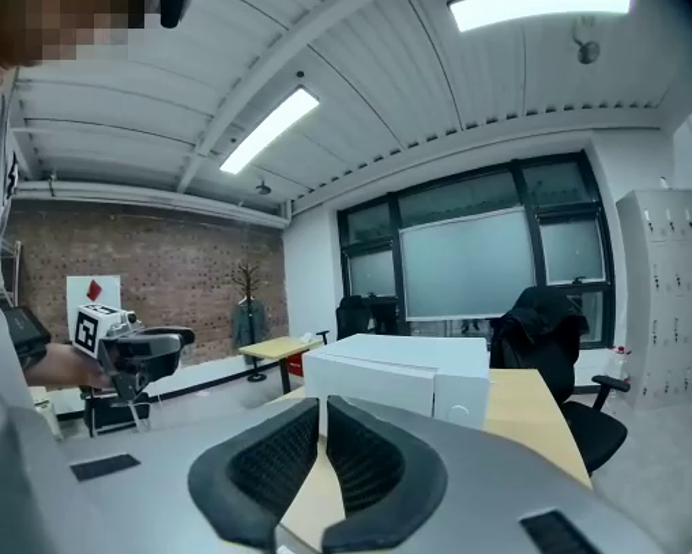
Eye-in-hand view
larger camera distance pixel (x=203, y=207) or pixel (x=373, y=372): pixel (x=203, y=207)
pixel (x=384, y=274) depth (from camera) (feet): 10.2
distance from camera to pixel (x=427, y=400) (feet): 1.1
